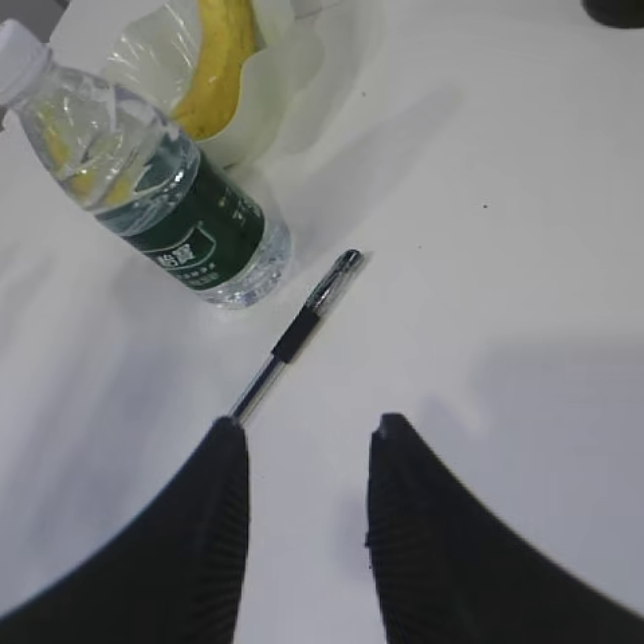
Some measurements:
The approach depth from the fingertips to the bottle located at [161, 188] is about 8 in.
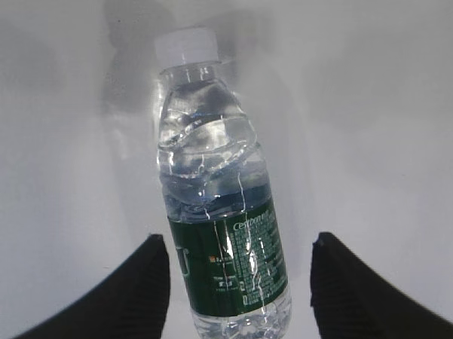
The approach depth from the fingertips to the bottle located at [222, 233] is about 2 in.
